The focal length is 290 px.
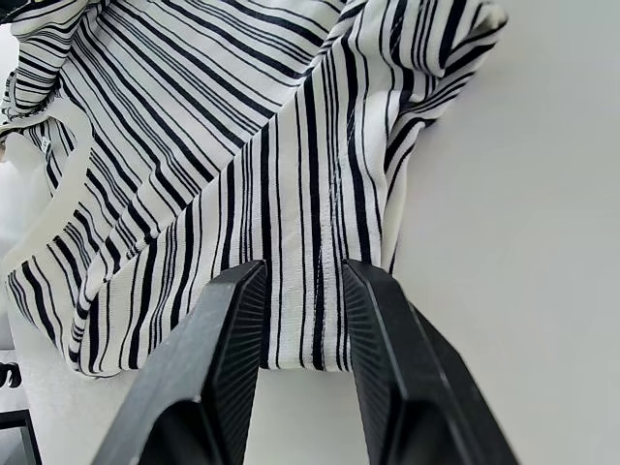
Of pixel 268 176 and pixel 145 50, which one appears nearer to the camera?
pixel 268 176

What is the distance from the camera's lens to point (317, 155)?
0.119 meters

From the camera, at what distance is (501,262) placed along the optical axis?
94mm

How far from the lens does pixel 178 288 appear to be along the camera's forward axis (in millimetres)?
138

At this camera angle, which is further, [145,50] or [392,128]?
[145,50]

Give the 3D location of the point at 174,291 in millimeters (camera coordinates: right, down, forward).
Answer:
(-64, 20, 139)

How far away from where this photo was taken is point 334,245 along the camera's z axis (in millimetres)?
109

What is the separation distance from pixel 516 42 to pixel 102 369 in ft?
0.721

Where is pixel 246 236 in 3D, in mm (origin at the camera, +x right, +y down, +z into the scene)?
(-27, -5, 126)

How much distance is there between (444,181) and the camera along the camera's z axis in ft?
0.333

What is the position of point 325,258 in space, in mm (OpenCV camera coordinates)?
(6, 4, 110)

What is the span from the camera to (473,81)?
4.06 inches

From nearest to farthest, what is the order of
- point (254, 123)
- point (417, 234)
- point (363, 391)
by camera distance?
point (363, 391)
point (417, 234)
point (254, 123)

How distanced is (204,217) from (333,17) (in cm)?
10.6

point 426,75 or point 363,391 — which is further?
point 426,75

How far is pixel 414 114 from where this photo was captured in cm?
10.6

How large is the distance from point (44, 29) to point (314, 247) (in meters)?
0.274

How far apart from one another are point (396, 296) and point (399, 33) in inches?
3.60

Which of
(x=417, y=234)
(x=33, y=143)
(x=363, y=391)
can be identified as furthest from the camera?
(x=33, y=143)

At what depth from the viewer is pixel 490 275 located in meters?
0.094

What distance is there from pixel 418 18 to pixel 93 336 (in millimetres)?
197

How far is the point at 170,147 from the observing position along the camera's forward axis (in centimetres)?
16.2

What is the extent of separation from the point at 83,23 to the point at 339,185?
0.266 m
